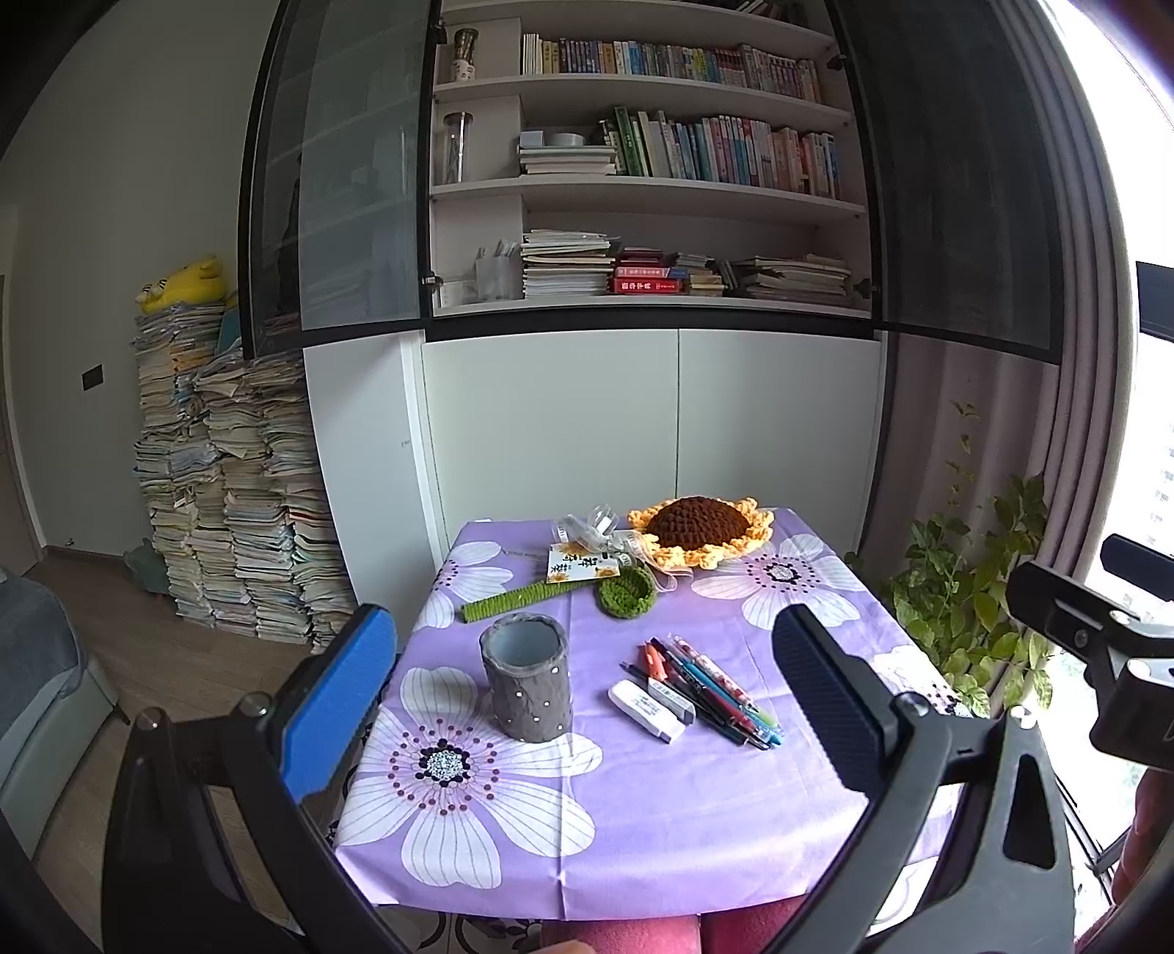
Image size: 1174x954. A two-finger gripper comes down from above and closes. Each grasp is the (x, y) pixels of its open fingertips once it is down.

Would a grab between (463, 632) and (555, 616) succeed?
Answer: No

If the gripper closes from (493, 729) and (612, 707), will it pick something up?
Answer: No

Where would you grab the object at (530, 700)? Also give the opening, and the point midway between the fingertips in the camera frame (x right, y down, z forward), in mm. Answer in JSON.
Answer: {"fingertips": [[473, 671], [580, 657]], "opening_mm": 90, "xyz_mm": [-52, 152, 344]}

